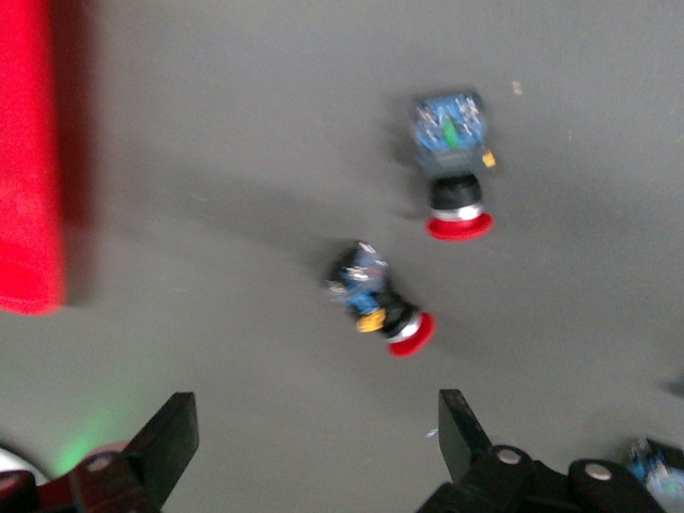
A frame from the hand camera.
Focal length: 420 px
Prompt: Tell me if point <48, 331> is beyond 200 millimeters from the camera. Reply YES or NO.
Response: YES

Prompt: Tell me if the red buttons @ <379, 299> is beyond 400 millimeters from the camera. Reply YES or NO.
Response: NO

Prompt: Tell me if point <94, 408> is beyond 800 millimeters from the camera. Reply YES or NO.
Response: NO

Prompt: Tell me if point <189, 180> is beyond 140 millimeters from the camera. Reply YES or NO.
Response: YES

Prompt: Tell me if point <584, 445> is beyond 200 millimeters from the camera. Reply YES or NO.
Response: YES

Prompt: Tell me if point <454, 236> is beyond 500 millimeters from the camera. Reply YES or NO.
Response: NO

